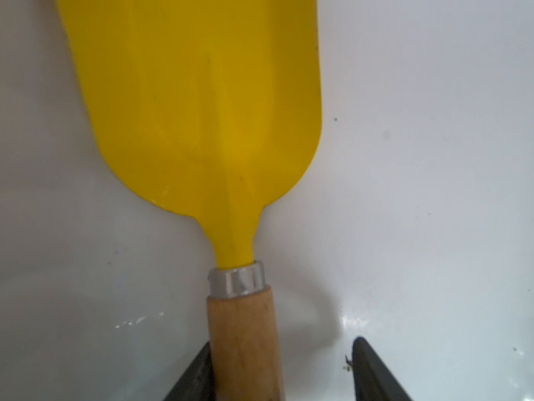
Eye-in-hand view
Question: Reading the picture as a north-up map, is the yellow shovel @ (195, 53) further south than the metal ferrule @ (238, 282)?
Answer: no

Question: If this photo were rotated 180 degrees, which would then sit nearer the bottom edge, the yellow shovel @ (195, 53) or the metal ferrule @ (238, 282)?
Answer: the yellow shovel

